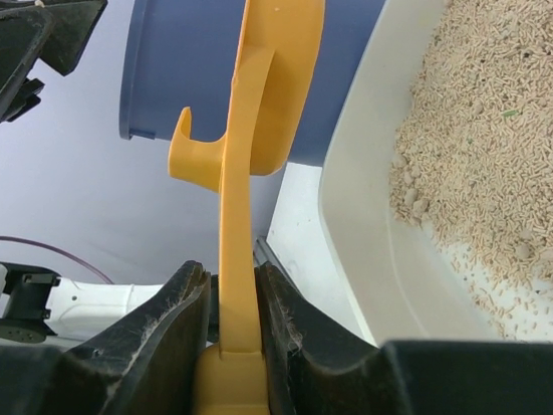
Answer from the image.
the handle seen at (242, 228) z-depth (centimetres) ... 12.3
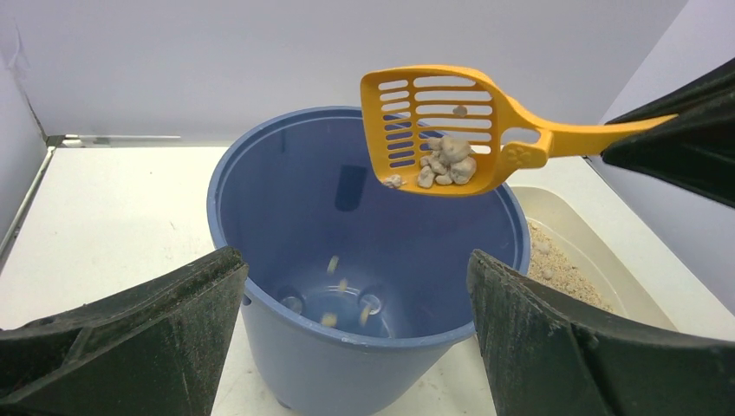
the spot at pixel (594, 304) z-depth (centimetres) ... 59.0
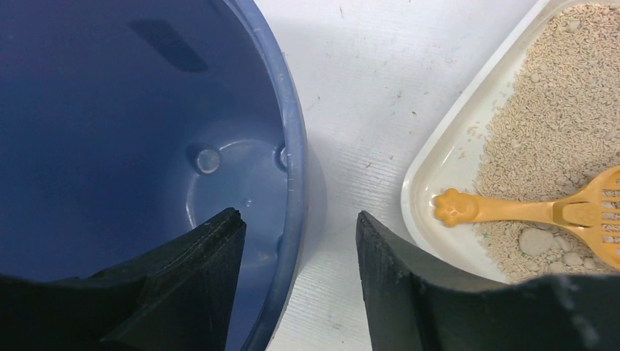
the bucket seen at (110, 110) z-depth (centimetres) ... 26.0
